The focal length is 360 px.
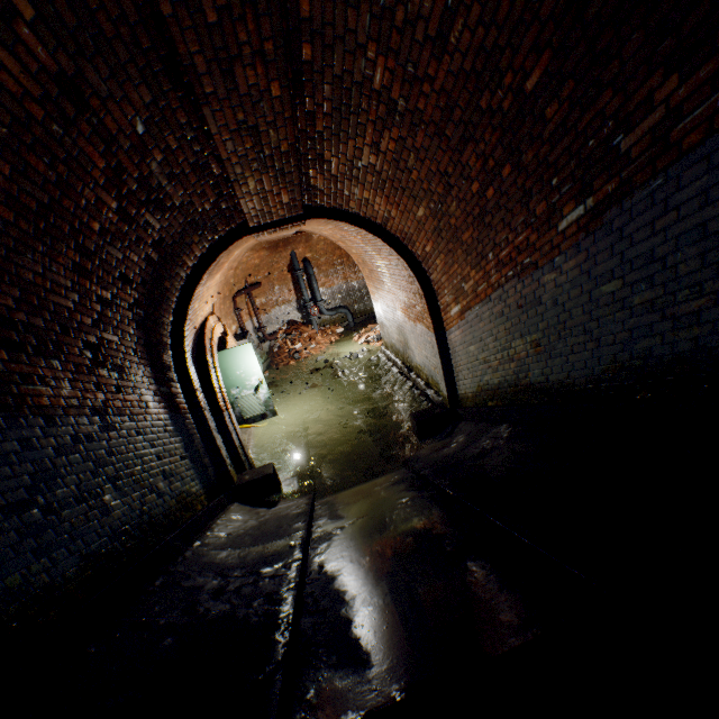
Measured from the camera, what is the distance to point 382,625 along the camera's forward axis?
224 cm

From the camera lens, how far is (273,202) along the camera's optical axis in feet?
15.8

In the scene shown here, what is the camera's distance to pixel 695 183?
2.11 meters

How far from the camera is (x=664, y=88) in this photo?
2.08 meters

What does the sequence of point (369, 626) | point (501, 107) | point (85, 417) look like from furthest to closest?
point (85, 417) > point (501, 107) > point (369, 626)

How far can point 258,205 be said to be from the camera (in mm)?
4766

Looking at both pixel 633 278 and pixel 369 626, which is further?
pixel 633 278

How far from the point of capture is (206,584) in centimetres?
327

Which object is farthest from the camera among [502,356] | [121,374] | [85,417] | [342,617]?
[502,356]

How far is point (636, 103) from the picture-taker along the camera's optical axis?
2.24 meters

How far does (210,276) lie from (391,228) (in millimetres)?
3630

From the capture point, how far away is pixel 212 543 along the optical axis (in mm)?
4254

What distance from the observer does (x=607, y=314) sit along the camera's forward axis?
302cm

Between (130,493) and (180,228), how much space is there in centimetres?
307

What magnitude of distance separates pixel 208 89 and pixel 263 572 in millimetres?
4318

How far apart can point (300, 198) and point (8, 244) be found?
10.5 ft

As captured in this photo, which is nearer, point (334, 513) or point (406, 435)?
point (334, 513)

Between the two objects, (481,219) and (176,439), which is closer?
(481,219)

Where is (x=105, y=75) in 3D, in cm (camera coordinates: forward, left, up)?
(262, 186, 207)

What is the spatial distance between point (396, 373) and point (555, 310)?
22.1 feet

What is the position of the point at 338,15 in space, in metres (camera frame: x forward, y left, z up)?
(2.79, 0.16, 2.67)

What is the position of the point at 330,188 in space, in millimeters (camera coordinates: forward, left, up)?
(4934, 393, 2351)

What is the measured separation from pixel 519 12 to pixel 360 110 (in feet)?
5.37
